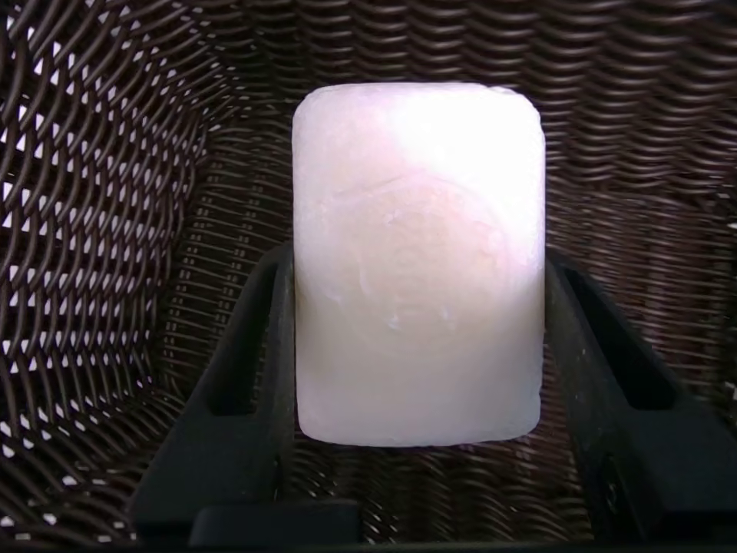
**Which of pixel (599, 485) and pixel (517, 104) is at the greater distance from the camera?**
pixel (517, 104)

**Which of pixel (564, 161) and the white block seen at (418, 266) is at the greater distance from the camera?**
pixel (564, 161)

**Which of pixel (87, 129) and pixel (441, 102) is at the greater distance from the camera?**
pixel (87, 129)

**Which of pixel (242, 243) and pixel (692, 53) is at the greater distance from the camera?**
pixel (242, 243)

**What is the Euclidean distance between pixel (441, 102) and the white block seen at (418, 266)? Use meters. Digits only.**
0.050

